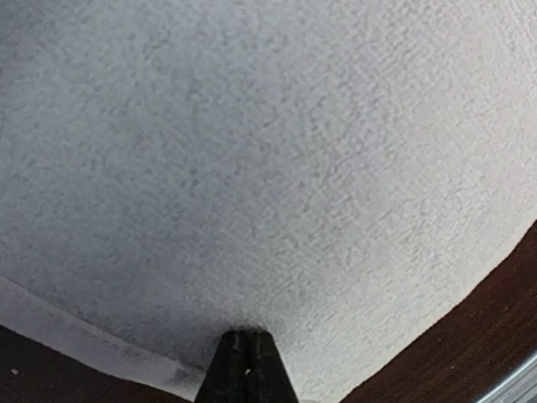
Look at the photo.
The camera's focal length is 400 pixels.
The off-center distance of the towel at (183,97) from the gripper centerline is 1 centimeter left.
